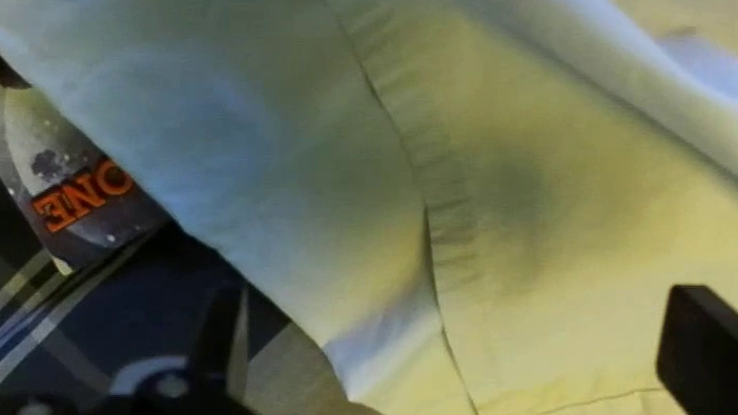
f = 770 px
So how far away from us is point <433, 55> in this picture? About 245 mm.
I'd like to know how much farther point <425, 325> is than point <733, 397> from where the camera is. About 148 mm.
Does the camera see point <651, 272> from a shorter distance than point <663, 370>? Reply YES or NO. NO.
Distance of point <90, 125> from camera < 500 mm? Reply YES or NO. YES.
